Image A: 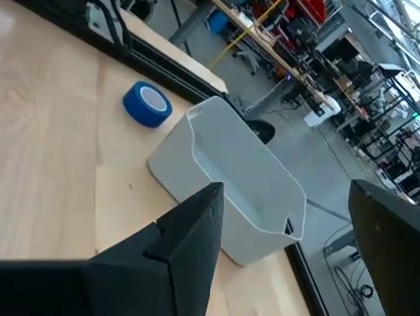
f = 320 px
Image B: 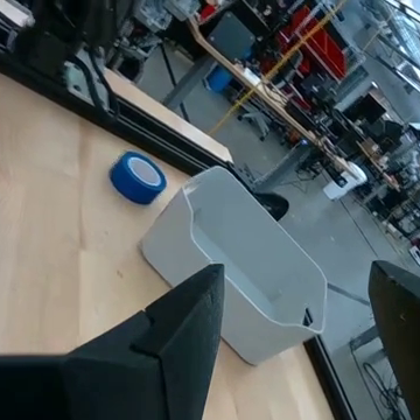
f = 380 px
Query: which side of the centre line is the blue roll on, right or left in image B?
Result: left
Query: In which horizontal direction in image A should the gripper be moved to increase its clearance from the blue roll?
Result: right
